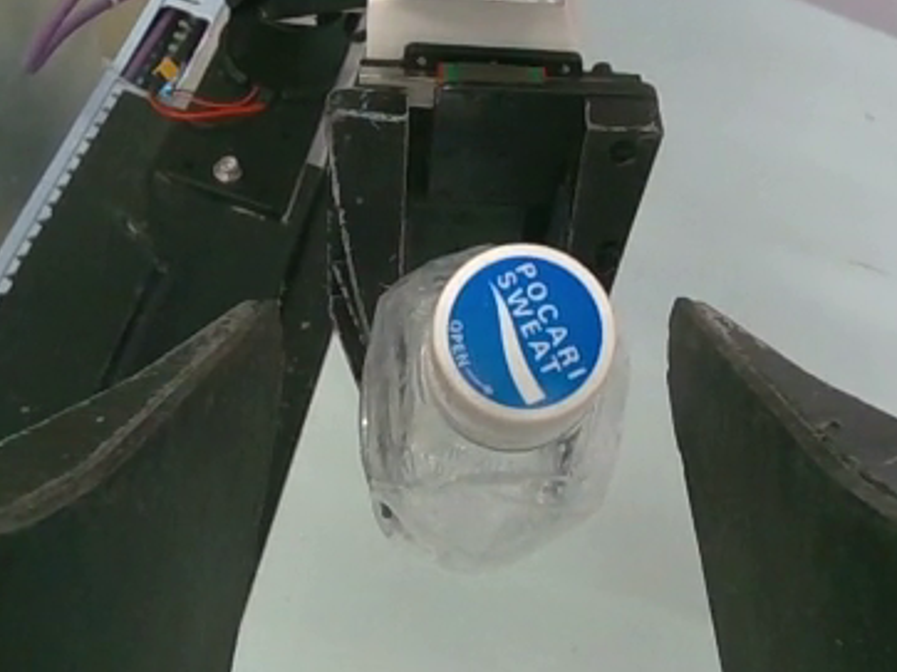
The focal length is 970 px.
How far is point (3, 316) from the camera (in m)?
0.44
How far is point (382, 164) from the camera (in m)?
0.26
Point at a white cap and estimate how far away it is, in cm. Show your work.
Location: (521, 328)
Edge pixels: (522, 244), (522, 447)
Apparent size = 447 - 244 = 203 px
Real size: about 3.3 cm
Depth = focal length * real size / apparent size = 970 * 3.3 / 203 = 15.8 cm
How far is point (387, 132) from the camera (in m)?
0.25
